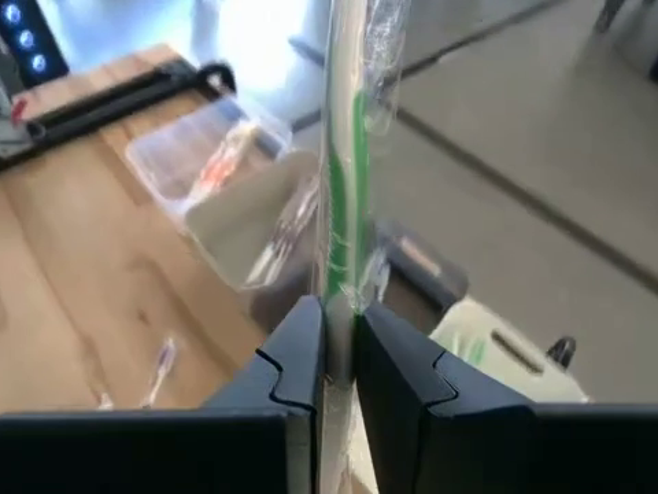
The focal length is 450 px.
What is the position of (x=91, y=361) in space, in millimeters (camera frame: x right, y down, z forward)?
(-264, 127, 479)

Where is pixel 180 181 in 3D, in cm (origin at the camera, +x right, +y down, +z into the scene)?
(-21.3, -9.3, 62.3)

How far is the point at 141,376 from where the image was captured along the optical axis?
0.471 metres

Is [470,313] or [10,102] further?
[10,102]

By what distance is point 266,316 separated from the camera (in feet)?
1.586

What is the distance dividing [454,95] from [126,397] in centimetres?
214.0

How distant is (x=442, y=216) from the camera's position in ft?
5.678

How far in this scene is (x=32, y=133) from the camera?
2.222 feet

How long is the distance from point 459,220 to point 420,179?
0.253m

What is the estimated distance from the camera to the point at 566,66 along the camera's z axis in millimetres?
2369

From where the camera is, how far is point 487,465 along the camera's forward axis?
0.047 metres

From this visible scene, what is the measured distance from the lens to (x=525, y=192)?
5.959 ft

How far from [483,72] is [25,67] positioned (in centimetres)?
228.0

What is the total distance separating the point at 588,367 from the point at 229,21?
2570 mm

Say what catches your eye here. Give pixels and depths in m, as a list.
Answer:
- green-accented toothbrush [343, 192]: 0.102 m

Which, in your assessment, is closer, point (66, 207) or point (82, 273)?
point (82, 273)

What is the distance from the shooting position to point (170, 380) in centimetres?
46.9
